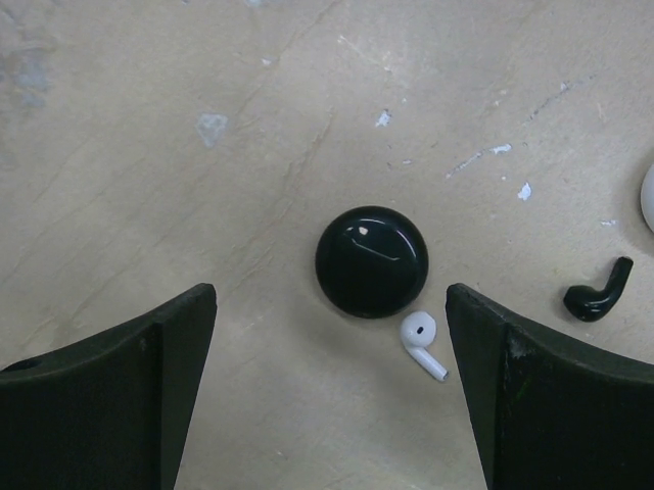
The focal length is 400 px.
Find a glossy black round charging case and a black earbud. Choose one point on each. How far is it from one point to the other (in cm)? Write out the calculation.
Glossy black round charging case: pixel (370, 261), depth ≈ 16.7 cm
Black earbud: pixel (598, 294), depth ≈ 16.3 cm
Difference in the image plane ≈ 9.4 cm
Depth difference = 16.7 - 16.3 = 0.4 cm
Straight-line distance = sqrt(difference in the image plane^2 + depth difference^2) = sqrt(9.4^2 + 0.4^2) = 9.4 cm
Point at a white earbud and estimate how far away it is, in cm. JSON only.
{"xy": [421, 342], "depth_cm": 17.3}
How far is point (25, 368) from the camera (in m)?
0.07
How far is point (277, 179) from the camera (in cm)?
19.4
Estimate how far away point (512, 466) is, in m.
0.10
